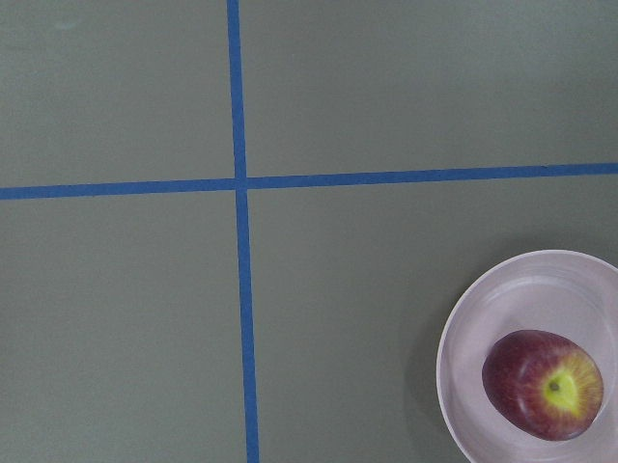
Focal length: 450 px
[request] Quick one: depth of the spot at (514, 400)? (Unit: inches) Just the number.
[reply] 12.7
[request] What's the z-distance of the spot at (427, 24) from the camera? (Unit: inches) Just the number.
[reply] 15.6
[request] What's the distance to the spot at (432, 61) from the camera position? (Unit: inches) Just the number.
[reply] 15.5
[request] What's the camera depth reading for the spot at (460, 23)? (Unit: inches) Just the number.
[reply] 15.7
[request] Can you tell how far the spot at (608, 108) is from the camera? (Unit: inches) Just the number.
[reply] 15.8
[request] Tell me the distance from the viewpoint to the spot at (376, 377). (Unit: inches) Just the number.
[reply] 14.9
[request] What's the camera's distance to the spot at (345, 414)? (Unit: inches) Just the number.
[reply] 14.8
